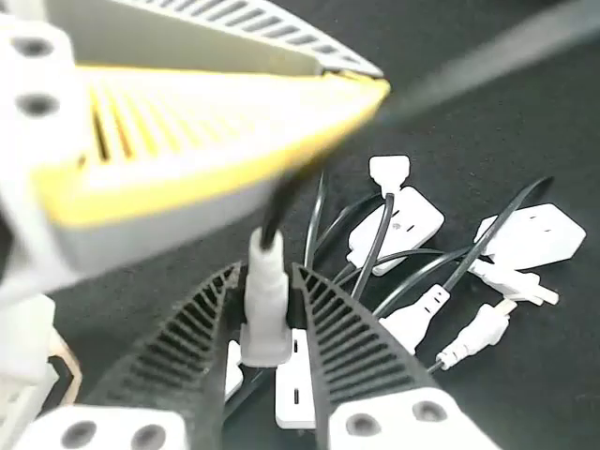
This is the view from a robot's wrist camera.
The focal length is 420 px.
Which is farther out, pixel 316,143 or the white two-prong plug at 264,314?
The white two-prong plug at 264,314 is the farther one.
